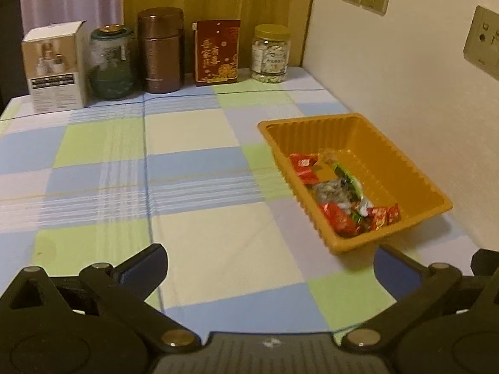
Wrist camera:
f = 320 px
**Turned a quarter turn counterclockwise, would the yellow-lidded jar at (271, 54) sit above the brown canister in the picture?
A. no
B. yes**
B

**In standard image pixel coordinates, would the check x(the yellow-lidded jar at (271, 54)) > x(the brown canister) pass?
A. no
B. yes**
B

